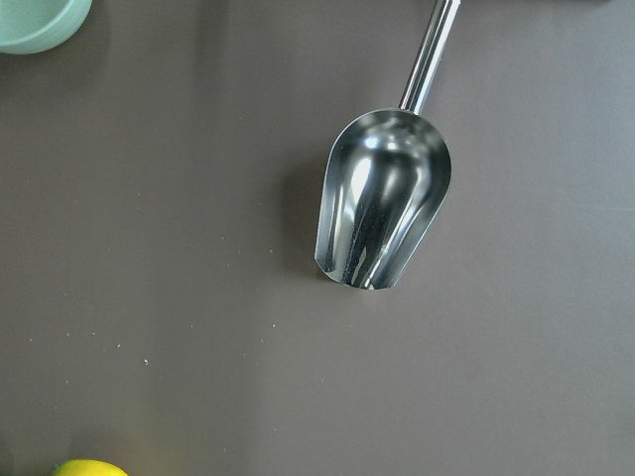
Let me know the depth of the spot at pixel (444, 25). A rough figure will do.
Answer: Looks like 0.35 m.
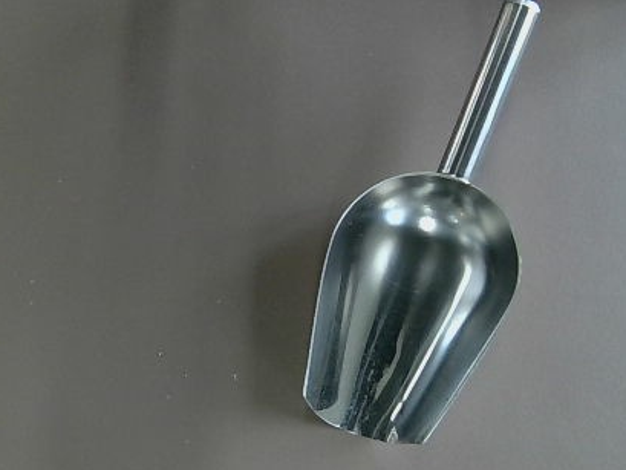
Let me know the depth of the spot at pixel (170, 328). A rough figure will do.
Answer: Looks like 0.39 m.
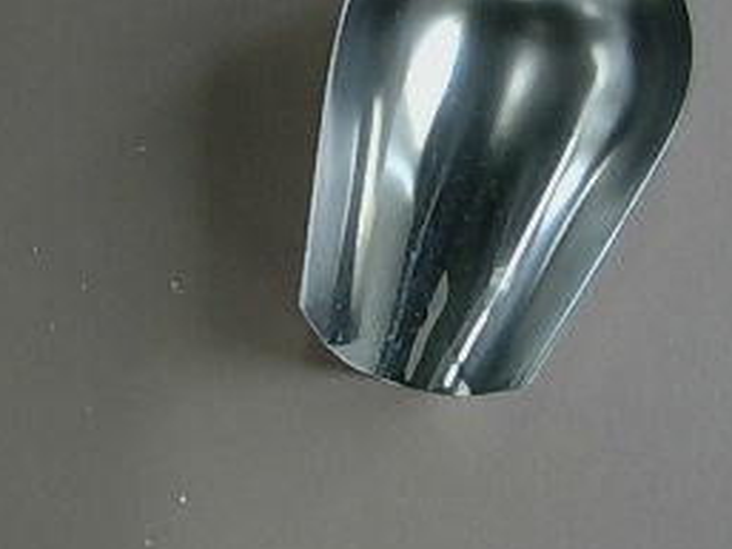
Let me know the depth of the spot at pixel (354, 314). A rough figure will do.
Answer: Looks like 0.38 m.
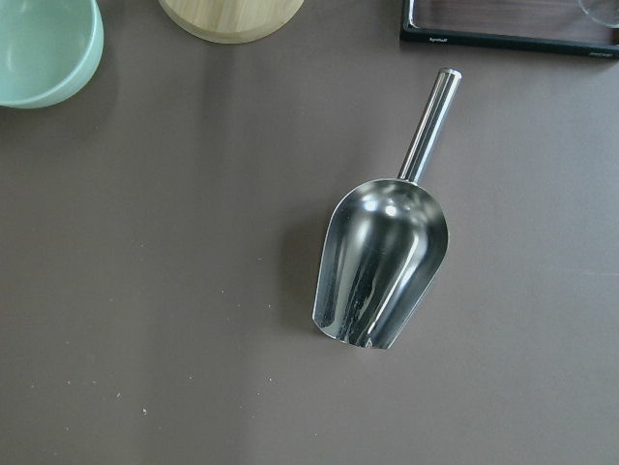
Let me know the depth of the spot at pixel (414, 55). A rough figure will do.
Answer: Looks like 0.41 m.
